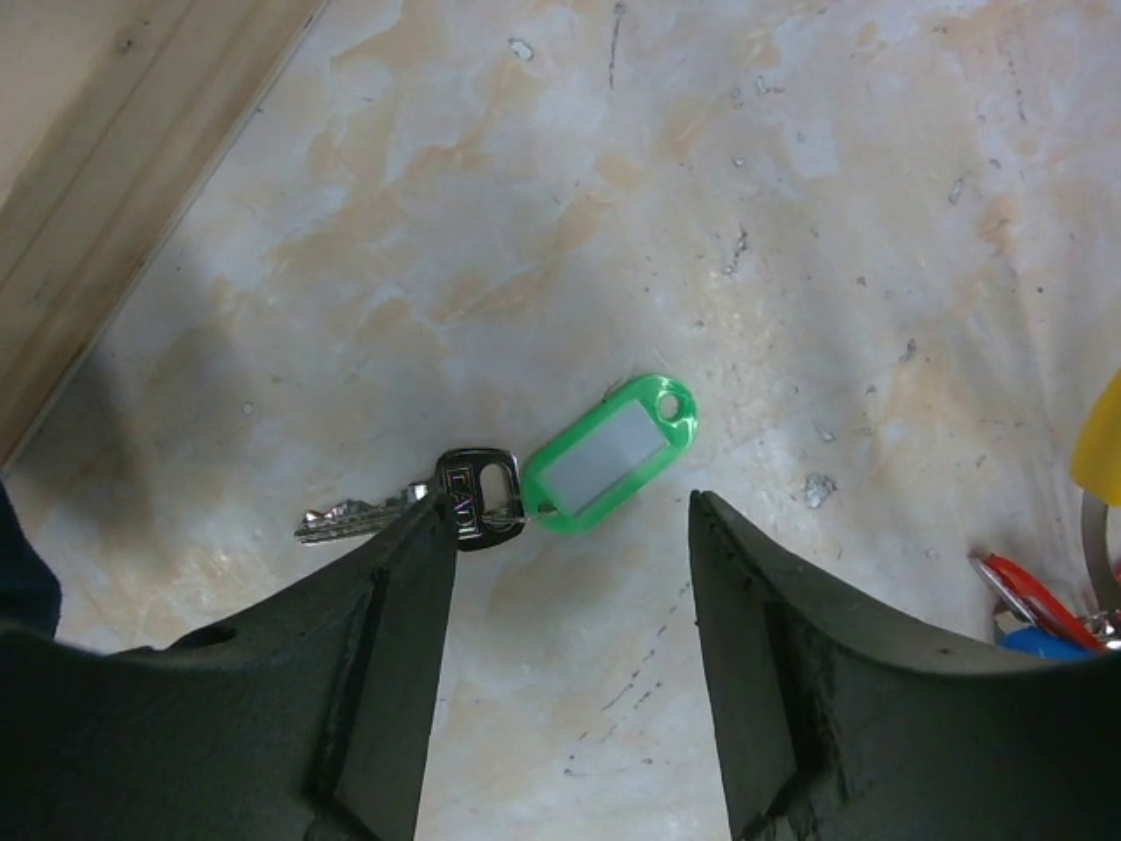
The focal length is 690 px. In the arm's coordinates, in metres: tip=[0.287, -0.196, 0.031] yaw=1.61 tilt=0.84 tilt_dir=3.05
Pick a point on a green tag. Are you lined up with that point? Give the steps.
Green tag: at (636, 433)
Spot straight below the gripper: (565, 497)
Offset right in the image: about 0.018 m
Offset up in the image: about 0.014 m
Image right, in the arm's axes = (cos(yaw), sin(yaw)) = (cos(1.61), sin(1.61)) = (-0.039, 0.999)
Image up, in the arm's axes = (-sin(yaw), cos(yaw)) = (-0.999, -0.039)
Move = offset right * image right + offset up * image up = 0.018 * (-0.039, 0.999) + 0.014 * (-0.999, -0.039) = (-0.015, 0.017) m
Target = tip + move = (0.287, -0.196) + (-0.015, 0.017) = (0.272, -0.179) m
Length of the move = sqrt((-0.015)^2 + 0.017^2) = 0.023 m
Lined up (within 0.02 m)? 0.023 >= 0.02, so no
